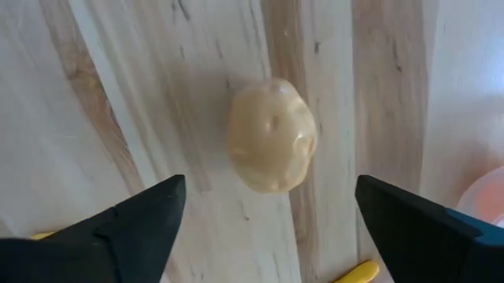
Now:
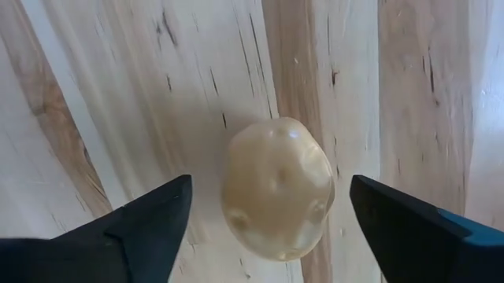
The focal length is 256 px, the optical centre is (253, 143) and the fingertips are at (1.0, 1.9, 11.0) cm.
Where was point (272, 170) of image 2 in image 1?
[267, 117]
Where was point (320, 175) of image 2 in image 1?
[305, 123]
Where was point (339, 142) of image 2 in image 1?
[321, 102]
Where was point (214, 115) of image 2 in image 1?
[219, 78]
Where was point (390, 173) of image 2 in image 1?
[363, 126]
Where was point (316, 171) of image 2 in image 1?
[301, 119]
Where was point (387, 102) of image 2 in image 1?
[359, 68]
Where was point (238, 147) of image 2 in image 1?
[238, 102]
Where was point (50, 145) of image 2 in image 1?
[81, 105]
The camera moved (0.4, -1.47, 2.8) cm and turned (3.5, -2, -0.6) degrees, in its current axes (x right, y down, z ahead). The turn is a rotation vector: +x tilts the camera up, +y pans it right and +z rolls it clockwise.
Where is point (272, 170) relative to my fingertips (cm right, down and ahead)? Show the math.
In image 1: (267, 117)
Lens distortion: small
Without the rotation = (267, 117) rotated by (-3.5, 2, 0.6) degrees = (276, 133)
Disparity in y = 133 - 170 = -37 px
Pixels from centre = 133 - 143 = -10 px
Depth = (focal length · move down - pixels from centre · move ahead) / disparity = (256 · (-1.47) - (-10) · 2.8) / (-37) = (-376.32 - (-28)) / (-37) = -348.32 / (-37) = 9.4 cm
Right of the camera = (x - centre x) · depth / focal length = (272 - 253) · 9.4 / 256 = 0.7 cm
Down from the camera = (y - centre y) · depth / focal length = (170 - 143) · 9.4 / 256 = 1.0 cm
From the fingertips = (right, down, depth) - fingertips = (0.7, 1.0, 9.4) - (1.0, 1.9, 11.0) = (-0.3, -0.9, -1.6) cm
Is that point where the fingertips would close? maybe
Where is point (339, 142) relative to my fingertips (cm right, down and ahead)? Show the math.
In image 1: (321, 102)
Lens distortion: small
Without the rotation = (321, 102) rotated by (-3.5, 2, 0.6) degrees = (330, 118)
Disparity in y = 118 - 142 = -24 px
Pixels from centre = 118 - 143 = -25 px
Depth = (focal length · move down - pixels from centre · move ahead) / disparity = (256 · (-1.47) - (-25) · 2.8) / (-24) = (-376.32 - (-70)) / (-24) = -306.32 / (-24) = 12.8 cm
Right of the camera = (x - centre x) · depth / focal length = (339 - 253) · 12.8 / 256 = 4.3 cm
Down from the camera = (y - centre y) · depth / focal length = (142 - 143) · 12.8 / 256 = -0.1 cm
From the fingertips = (right, down, depth) - fingertips = (4.3, -0.1, 12.8) - (1.0, 1.9, 11.0) = (3.3, -2.0, 1.8) cm
Is that point where the fingertips would close? no
